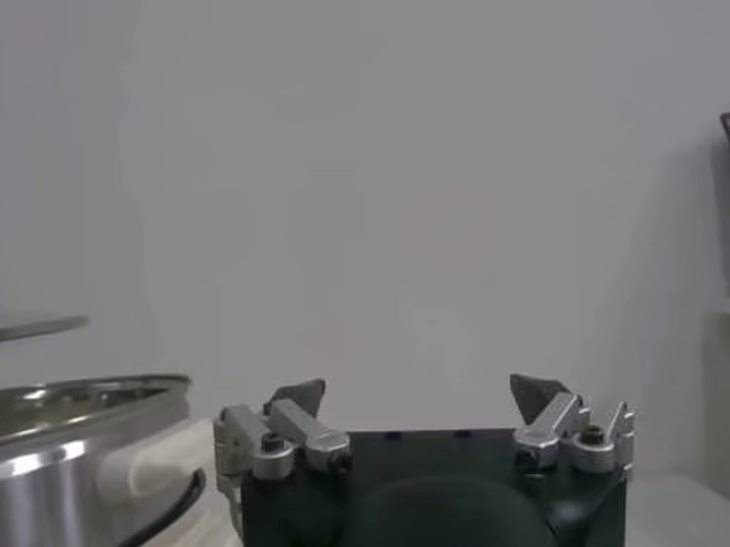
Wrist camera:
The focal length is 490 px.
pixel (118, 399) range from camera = 44 centimeters.
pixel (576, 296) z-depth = 59 centimeters.
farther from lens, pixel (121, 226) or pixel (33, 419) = Pixel (121, 226).
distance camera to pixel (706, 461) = 57 centimeters.
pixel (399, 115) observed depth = 61 centimeters.
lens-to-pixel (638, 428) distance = 58 centimeters.
